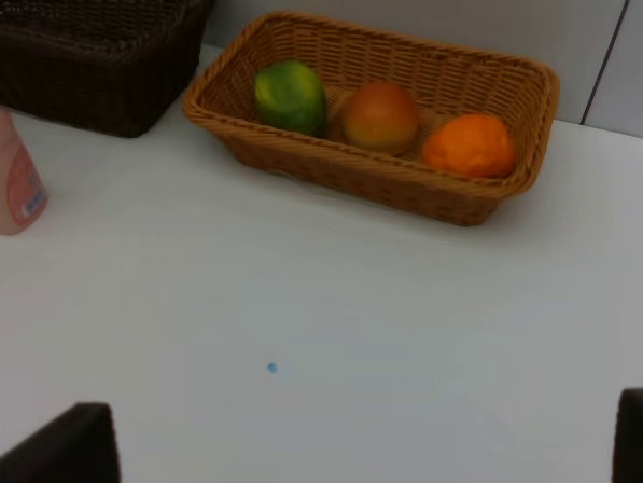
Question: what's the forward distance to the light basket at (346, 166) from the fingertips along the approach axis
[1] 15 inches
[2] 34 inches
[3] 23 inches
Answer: 1

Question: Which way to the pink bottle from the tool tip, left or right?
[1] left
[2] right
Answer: 1

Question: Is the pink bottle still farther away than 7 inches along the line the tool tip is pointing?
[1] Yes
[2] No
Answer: 1

